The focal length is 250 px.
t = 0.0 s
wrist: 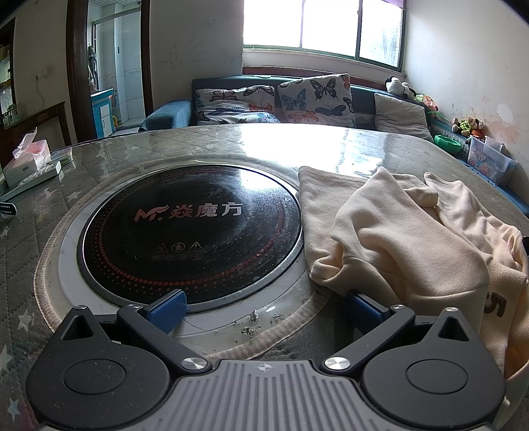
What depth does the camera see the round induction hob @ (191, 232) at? roughly 211 mm
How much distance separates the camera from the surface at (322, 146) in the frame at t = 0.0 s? roughly 400 mm
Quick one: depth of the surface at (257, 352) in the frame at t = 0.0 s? roughly 124 mm
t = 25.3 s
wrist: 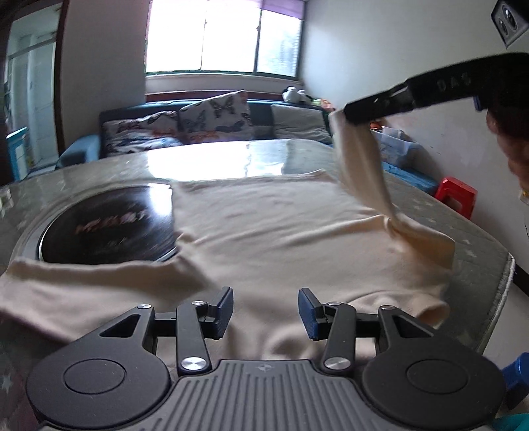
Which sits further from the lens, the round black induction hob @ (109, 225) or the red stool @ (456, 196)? the red stool
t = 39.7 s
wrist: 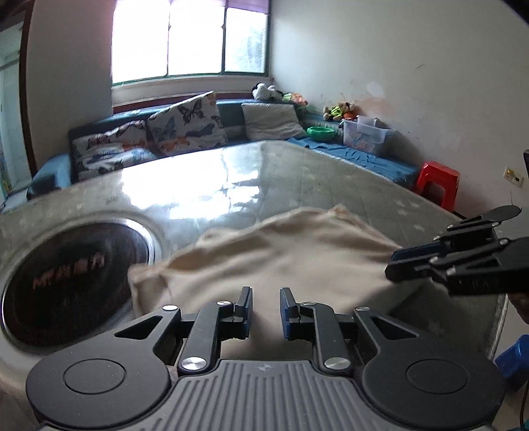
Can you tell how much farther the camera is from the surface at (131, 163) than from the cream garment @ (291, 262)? roughly 1154 mm
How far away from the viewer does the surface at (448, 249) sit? roughly 184 mm
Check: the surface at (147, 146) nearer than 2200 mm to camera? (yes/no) yes
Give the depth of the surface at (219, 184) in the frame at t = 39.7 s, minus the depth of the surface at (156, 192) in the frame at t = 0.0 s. 148 mm
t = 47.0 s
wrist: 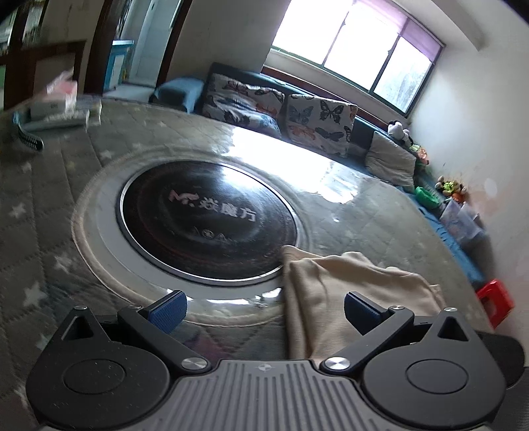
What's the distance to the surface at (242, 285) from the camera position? roughly 226 mm
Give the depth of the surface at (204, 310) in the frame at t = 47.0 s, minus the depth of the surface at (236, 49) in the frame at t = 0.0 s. -1350 mm
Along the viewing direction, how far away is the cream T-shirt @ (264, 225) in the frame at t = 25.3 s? roughly 280 mm
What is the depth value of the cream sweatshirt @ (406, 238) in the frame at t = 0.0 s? roughly 153 mm
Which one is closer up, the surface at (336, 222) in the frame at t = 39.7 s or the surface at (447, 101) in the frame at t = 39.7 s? the surface at (336, 222) in the frame at t = 39.7 s
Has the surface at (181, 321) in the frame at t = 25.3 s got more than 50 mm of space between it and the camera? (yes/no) yes
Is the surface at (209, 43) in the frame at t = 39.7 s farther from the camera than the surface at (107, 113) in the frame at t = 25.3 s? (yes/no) yes
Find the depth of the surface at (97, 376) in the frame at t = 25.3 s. roughly 47 mm
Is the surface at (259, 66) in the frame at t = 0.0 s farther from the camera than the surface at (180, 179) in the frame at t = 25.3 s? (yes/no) yes
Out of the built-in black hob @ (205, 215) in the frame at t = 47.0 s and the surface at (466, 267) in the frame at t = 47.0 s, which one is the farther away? the surface at (466, 267) in the frame at t = 47.0 s
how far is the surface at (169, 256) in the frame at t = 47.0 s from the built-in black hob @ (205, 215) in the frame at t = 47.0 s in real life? roughly 77 mm
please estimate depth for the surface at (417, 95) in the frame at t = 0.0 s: roughly 1882 mm
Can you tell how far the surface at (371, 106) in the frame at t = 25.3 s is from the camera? roughly 180 mm
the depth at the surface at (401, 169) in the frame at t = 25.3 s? roughly 1743 mm
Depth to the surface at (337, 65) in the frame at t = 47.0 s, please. roughly 2231 mm
